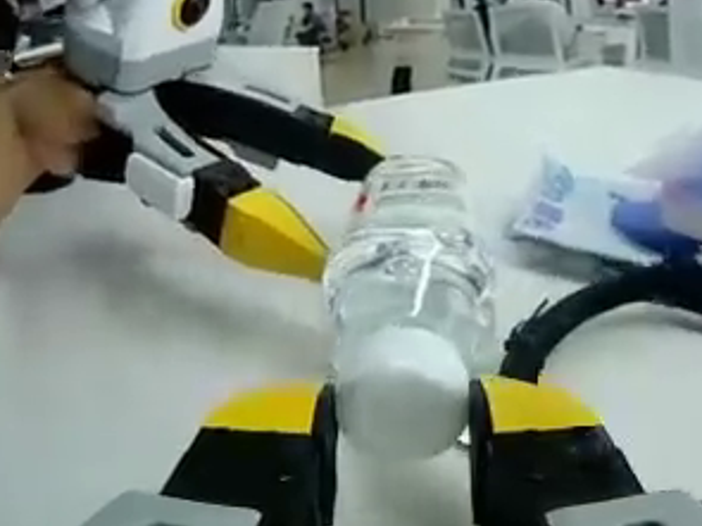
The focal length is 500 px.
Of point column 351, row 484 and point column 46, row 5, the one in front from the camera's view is point column 351, row 484.
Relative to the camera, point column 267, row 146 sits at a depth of 273 mm.
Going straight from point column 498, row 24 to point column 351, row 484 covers 3148 mm.
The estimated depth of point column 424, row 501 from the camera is 136 mm.
